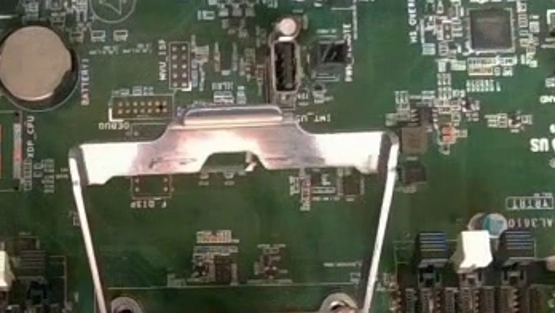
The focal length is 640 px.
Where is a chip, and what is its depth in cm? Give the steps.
Pixel: (490, 23)
Endpoints: (469, 30), (512, 30)
Size in the image = 512 - 469 = 43 px
Physical size ≈ 1.2 cm
Distance = focal length · physical size / size in the image = 640 · 1.2 / 43 = 17.9 cm
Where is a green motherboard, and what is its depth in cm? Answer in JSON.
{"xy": [539, 99], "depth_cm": 16.8}
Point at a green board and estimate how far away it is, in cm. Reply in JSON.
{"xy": [230, 243], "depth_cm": 16.6}
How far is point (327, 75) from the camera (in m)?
0.168
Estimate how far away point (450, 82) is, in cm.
16.9
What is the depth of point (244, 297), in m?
0.165
